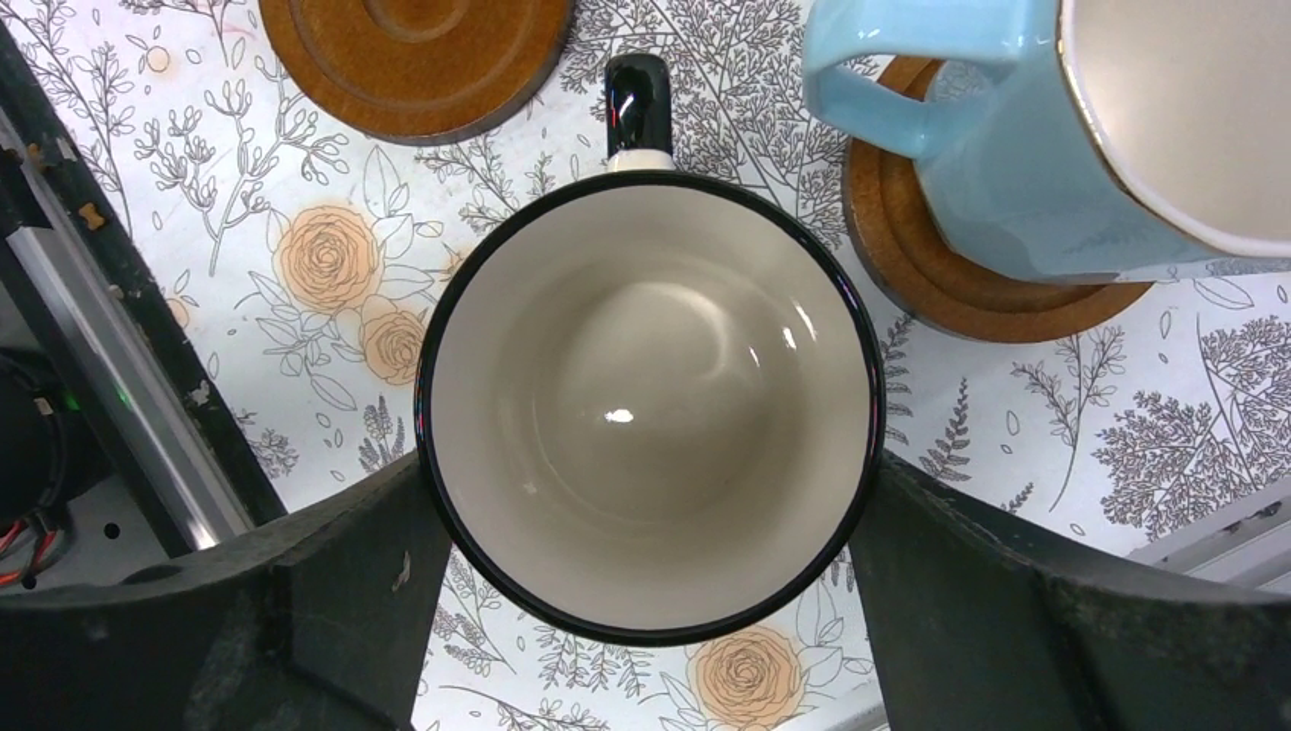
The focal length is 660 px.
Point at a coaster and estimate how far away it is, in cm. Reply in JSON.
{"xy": [975, 303], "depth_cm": 21.3}
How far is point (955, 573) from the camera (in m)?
0.090
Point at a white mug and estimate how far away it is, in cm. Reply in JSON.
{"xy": [652, 381], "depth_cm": 14.7}
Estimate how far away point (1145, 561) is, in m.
0.225
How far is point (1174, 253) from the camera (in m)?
0.110
